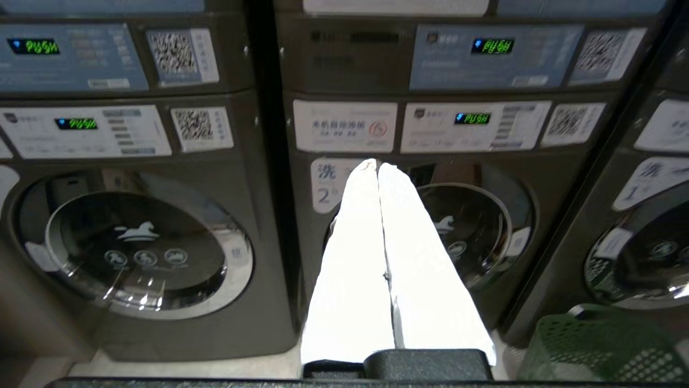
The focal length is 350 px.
Looking through the camera, the point at (81, 198) is about 30.7 in away.
Comparing the point at (143, 252) with the point at (654, 126), the object at greater depth is the point at (143, 252).
The vector from the point at (475, 202) to the point at (81, 198) has a length of 35.6 in.
